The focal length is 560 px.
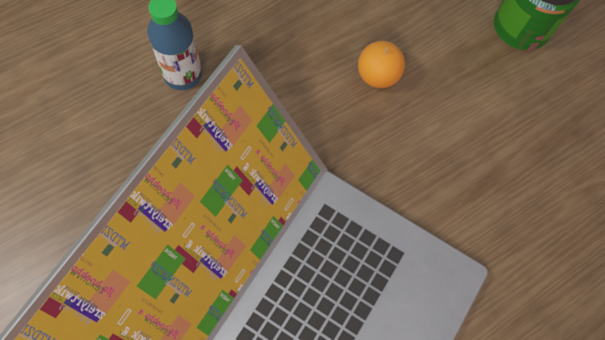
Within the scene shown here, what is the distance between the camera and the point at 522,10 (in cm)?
71.9

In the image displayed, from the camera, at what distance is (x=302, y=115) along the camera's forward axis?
2.409ft

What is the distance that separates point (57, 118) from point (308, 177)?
0.332 metres

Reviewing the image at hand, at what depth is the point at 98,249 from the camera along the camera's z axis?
1.603ft

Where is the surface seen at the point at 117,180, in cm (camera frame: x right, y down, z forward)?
(-22.7, 1.3, 69.2)

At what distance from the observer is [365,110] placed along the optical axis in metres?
0.740

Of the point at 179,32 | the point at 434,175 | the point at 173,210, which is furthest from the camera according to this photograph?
the point at 434,175

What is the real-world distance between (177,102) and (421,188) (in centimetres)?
33.2

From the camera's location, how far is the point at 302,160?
2.153ft

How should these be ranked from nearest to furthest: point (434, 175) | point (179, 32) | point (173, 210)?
point (173, 210) < point (179, 32) < point (434, 175)

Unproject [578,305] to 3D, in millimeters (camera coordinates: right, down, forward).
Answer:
(324, 160, 661)

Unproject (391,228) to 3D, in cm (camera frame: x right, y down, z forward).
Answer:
(10.7, 7.0, 67.2)

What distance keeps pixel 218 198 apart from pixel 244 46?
0.903 ft

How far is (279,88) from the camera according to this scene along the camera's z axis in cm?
74.7

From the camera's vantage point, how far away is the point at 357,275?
0.649 metres

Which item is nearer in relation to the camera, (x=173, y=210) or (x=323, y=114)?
(x=173, y=210)

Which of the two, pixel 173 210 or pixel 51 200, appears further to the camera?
pixel 51 200

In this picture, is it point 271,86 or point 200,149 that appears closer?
point 200,149

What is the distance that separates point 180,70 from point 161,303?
291 mm

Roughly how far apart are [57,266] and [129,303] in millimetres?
84

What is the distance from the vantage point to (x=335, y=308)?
636mm

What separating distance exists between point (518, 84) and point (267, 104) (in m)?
0.374

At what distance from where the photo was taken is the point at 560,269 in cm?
67.6
